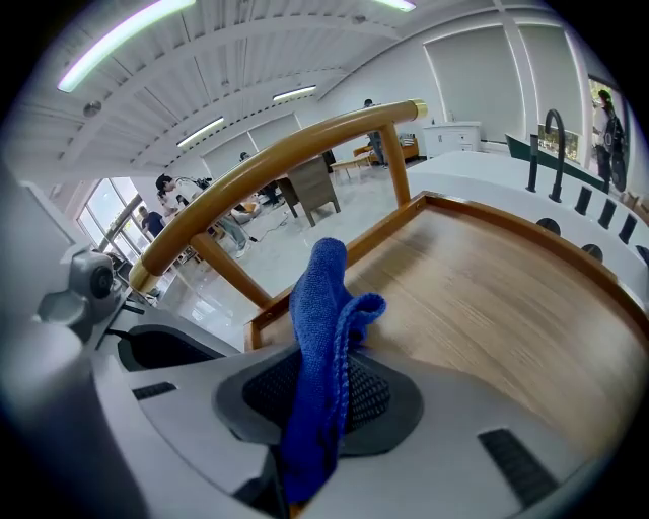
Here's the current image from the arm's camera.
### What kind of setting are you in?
A large, bright indoor room

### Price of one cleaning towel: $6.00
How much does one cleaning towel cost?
One cleaning towel costs $6.00.

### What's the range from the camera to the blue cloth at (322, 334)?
9.1 centimetres.

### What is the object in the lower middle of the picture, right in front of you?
A blue cloth

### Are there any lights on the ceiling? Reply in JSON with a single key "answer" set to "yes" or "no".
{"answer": "yes"}

